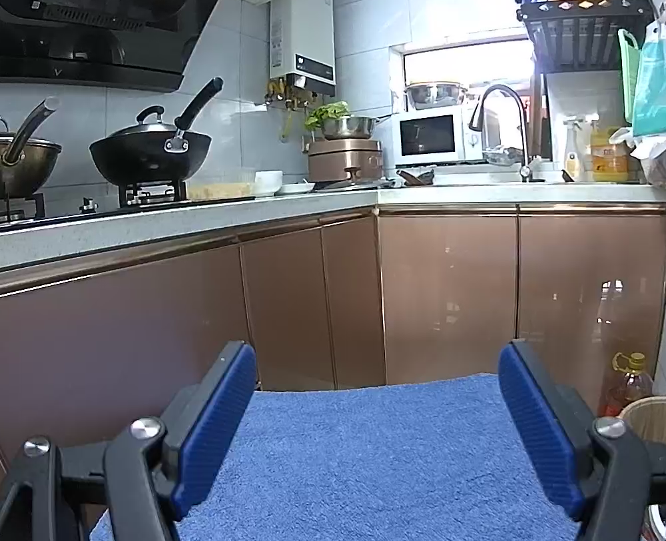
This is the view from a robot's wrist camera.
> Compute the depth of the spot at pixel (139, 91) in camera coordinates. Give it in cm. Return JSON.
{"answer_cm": 109.3}
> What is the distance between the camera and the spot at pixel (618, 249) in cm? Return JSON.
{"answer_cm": 90.1}
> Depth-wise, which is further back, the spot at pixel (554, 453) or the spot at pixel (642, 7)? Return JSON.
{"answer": "spot at pixel (642, 7)"}
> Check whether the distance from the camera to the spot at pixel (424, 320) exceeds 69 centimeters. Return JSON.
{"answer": true}
